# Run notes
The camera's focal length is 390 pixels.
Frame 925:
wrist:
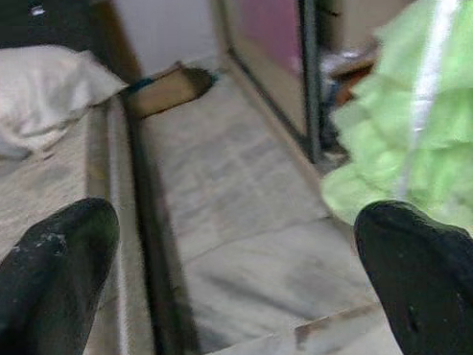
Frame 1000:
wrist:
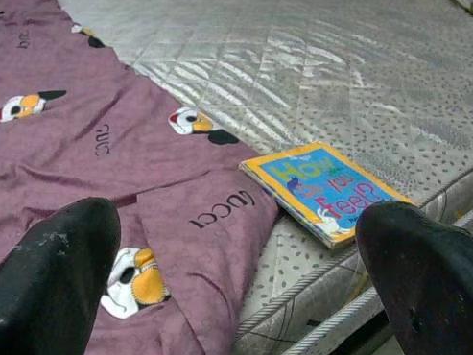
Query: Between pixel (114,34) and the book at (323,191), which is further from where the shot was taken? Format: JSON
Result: {"value": "pixel (114,34)"}
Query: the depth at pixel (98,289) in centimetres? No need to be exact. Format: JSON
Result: {"value_cm": 9}
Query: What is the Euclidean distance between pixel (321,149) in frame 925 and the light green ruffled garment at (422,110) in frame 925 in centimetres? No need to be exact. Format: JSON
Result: {"value_cm": 45}
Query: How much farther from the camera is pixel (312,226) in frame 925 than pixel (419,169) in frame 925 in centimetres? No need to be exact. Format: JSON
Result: {"value_cm": 35}
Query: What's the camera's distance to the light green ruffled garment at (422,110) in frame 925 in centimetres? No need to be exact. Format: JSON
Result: {"value_cm": 62}
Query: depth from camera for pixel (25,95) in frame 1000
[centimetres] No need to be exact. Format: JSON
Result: {"value_cm": 73}
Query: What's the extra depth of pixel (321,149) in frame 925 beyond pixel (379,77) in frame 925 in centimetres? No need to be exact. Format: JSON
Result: {"value_cm": 39}
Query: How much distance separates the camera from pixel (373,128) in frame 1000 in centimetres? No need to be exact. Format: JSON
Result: {"value_cm": 67}
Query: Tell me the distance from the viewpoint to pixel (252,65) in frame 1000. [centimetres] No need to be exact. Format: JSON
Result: {"value_cm": 84}
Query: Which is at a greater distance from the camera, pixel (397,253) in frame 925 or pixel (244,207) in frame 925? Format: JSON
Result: {"value": "pixel (244,207) in frame 925"}
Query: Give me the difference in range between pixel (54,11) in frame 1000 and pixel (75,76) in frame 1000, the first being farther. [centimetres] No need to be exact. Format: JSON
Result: {"value_cm": 23}
